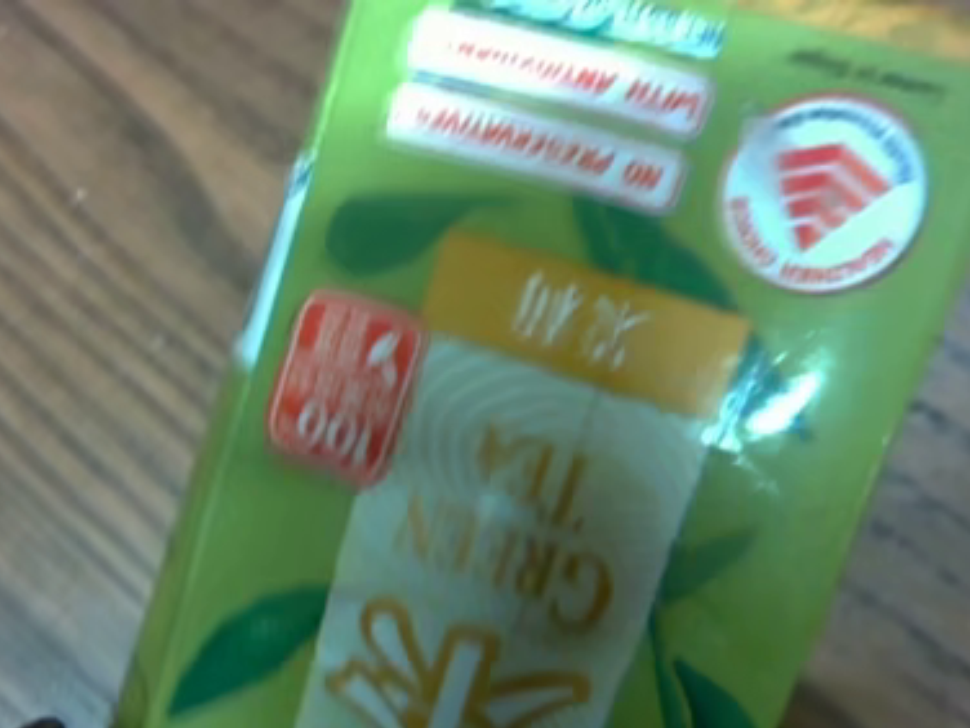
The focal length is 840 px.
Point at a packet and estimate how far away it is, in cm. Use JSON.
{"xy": [641, 202], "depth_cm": 6.6}
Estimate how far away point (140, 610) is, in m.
0.121
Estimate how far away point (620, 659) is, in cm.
6.9
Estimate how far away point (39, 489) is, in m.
0.122
